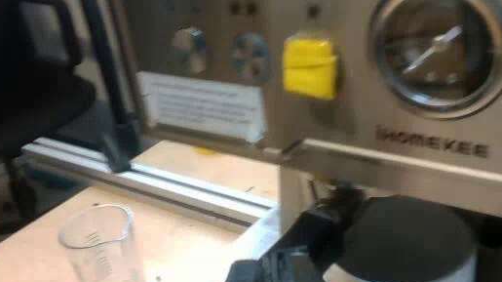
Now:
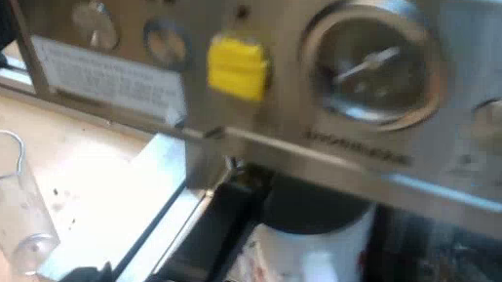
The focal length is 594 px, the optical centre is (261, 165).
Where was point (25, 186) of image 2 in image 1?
[129, 260]
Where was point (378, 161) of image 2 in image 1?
[454, 157]
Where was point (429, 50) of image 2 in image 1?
[493, 19]
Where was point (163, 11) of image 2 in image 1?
[246, 25]
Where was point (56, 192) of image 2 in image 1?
[158, 279]
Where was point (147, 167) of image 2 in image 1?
[244, 251]
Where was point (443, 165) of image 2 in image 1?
out of view
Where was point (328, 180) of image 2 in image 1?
[406, 187]
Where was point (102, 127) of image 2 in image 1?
[207, 223]
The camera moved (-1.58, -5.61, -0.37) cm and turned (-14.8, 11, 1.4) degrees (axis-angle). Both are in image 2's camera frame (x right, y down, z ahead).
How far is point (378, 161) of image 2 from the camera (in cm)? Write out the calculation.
In image 1: (454, 157)
Lens distortion: small
Corrected for the turn = (454, 157) rotated by (14.8, -11, -1.4) degrees = (336, -1)
Disparity in y = -1 − 161 = -162 px
Pixels from centre = -1 − 165 = -166 px
Depth = (focal length × move down − pixels from centre × move ahead) / disparity = (594 × (-5.61) − (-166) × (-0.37)) / (-162) = (-3332.34 − 61.42) / (-162) = -3393.76 / (-162) = 20.9 cm
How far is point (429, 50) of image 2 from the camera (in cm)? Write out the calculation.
In image 1: (493, 19)
Lens distortion: small
Corrected for the turn = (493, 19) rotated by (14.8, -11, -1.4) degrees = (380, -150)
Disparity in y = -150 − 50 = -200 px
Pixels from centre = -150 − 165 = -315 px
Depth = (focal length × move down − pixels from centre × move ahead) / disparity = (594 × (-5.61) − (-315) × (-0.37)) / (-200) = (-3332.34 − 116.55) / (-200) = -3448.89 / (-200) = 17.2 cm
